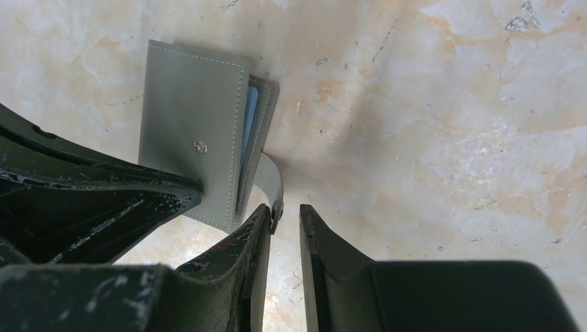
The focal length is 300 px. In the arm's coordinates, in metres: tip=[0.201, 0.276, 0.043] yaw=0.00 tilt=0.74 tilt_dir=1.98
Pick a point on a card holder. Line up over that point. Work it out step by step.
Card holder: at (199, 81)
Where the gripper would land: (305, 192)
Error right in the picture ≈ -0.054 m
Error up in the picture ≈ 0.063 m
Picture right, in the arm's axes = (cos(yaw), sin(yaw)) = (cos(0.00), sin(0.00)) = (1.000, 0.000)
Picture up, in the arm's axes = (-sin(yaw), cos(yaw)) = (0.000, 1.000)
Move = error right × picture right + error up × picture up = -0.054 × (1.000, 0.000) + 0.063 × (0.000, 1.000) = (-0.054, 0.063) m
Goal = tip + move = (0.201, 0.276) + (-0.054, 0.063) = (0.147, 0.339) m
Distance to move = √((-0.054)² + 0.063²) = 0.083 m
Lined up before the move (within 0.02 m)? 0.083 ≥ 0.02, so no
